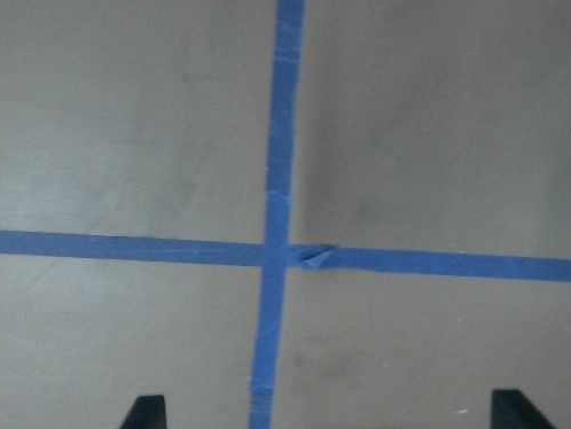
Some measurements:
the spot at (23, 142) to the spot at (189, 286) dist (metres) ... 0.084
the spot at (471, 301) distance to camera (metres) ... 0.223
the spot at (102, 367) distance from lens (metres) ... 0.228
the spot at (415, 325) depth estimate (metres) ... 0.226
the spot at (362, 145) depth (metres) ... 0.205
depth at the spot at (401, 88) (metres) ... 0.199
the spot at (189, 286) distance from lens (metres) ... 0.219
